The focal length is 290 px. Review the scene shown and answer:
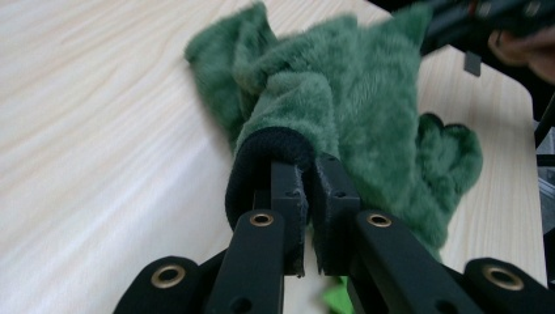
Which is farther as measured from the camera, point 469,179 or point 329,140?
point 469,179

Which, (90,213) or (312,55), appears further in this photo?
(90,213)

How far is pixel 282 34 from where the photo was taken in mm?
300

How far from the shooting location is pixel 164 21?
0.880 ft

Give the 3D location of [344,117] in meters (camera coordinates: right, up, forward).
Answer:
(0.031, 0.019, 0.133)

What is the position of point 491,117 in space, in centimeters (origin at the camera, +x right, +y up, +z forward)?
(23.6, 4.4, 31.1)

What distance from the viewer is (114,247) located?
159 mm

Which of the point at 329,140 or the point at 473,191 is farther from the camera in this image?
the point at 473,191

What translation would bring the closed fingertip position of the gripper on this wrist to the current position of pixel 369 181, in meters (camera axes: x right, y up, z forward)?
(0.032, -0.003, 0.014)

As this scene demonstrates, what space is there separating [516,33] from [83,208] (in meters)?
0.276

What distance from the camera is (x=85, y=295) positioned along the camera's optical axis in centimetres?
14.5

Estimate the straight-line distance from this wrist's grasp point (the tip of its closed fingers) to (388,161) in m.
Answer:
0.043

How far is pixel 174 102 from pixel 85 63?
3.04 inches

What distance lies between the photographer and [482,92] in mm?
333

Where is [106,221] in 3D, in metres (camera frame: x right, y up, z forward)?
(-0.100, -0.038, 0.166)

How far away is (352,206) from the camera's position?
3.00 inches

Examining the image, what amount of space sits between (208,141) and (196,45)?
0.283 feet

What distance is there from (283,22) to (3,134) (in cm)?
26.0

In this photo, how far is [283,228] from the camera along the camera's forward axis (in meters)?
0.067

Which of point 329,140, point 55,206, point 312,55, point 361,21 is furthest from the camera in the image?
point 361,21

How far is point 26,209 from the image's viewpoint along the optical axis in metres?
0.159

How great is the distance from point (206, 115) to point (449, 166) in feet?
0.659

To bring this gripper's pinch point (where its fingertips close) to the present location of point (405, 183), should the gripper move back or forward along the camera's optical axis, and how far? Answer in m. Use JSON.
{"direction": "forward", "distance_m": 0.018}

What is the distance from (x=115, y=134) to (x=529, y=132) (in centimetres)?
40.8

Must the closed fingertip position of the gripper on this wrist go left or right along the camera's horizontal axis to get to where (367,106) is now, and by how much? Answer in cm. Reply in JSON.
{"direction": "right", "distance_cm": 3.3}

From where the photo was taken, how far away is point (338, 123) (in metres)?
0.132

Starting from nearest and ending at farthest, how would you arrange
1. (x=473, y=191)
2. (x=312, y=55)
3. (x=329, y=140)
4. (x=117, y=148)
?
1. (x=329, y=140)
2. (x=312, y=55)
3. (x=117, y=148)
4. (x=473, y=191)
